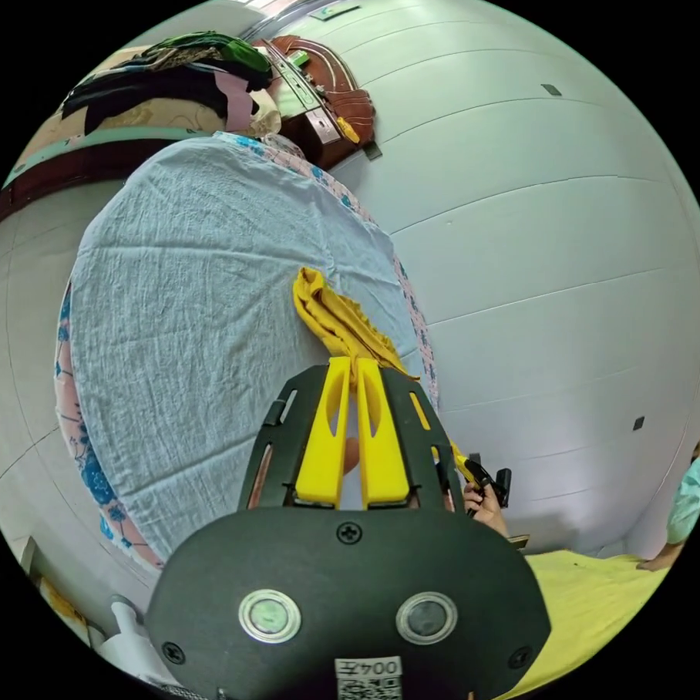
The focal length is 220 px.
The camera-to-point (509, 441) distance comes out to four feet.
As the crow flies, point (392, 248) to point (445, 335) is two feet.
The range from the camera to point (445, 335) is four feet.
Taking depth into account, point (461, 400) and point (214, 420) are five feet apart.
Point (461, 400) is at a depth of four feet.
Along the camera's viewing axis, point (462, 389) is four feet out.
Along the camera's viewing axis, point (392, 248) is three feet out.
